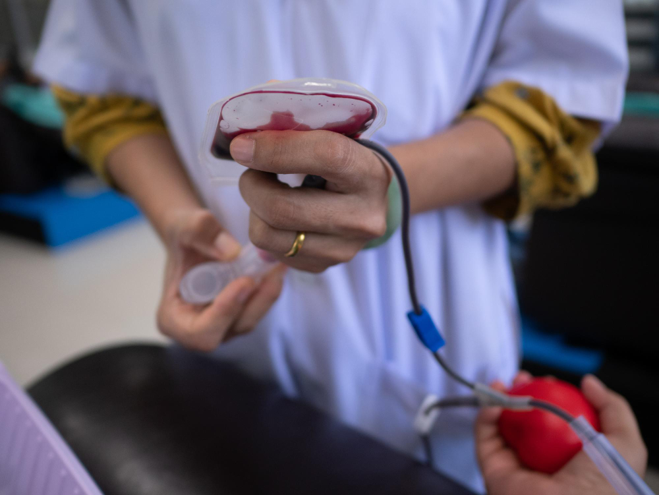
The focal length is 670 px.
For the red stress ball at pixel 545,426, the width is 6 cm.
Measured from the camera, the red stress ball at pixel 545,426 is 44 cm away.
